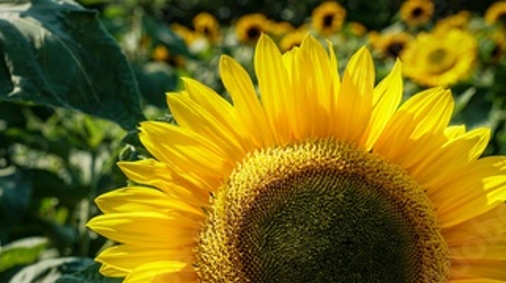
**Question:** Need depth of the pollen ring @ (322, 264) from the camera.
**Answer:** Around 58.5 cm

**Question:** Is the spot at (333, 202) less than 20 cm from the camera? Return a boolean.
**Answer:** False

**Question:** distance camera the sunflower @ (319, 269)
**Answer:** Around 58.5 cm

**Question:** How far away does the yellow petal @ (147, 228) sit from the point where this was shot?
**Answer:** Around 58.3 cm

**Question:** How far away from the viewer does the spot at (271, 164) sit?
**Answer:** Around 60.3 cm

